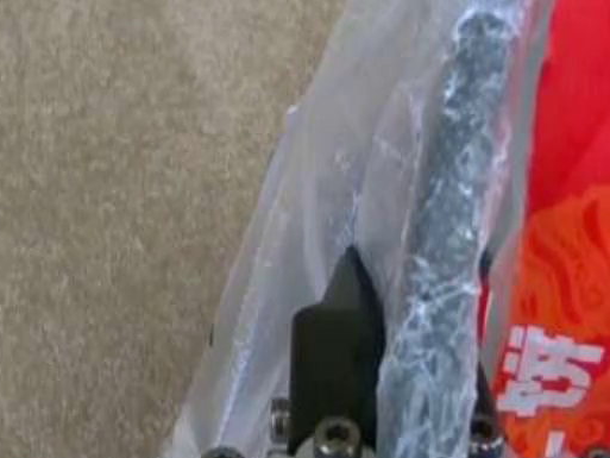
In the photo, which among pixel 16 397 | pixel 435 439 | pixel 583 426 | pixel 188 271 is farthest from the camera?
pixel 188 271

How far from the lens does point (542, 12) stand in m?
0.095

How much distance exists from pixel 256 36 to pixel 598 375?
448 mm

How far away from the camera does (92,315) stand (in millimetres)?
386

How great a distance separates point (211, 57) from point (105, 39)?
84mm

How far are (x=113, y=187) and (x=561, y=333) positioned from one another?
1.212ft

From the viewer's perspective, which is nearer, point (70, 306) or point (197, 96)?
point (70, 306)

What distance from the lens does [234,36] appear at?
0.516 metres

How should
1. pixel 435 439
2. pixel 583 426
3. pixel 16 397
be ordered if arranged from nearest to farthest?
1. pixel 435 439
2. pixel 583 426
3. pixel 16 397

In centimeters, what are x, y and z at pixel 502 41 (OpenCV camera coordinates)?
(3.3, -2.3, 9.9)

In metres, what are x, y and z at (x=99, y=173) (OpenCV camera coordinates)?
(-0.149, -0.030, 0.427)

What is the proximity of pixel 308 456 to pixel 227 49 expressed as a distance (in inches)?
17.23

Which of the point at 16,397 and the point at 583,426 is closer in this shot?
the point at 583,426

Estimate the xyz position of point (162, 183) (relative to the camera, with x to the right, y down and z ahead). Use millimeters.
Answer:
(-107, -25, 440)

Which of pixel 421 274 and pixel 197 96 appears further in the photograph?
pixel 197 96

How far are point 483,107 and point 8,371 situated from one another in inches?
13.57

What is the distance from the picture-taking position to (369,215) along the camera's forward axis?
13.0cm

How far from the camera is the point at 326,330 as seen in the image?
117 millimetres

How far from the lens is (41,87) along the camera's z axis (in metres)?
0.437

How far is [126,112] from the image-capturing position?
1.486 feet

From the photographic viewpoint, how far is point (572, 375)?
0.114m

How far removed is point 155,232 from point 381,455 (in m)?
0.352

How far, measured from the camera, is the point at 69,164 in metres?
0.422
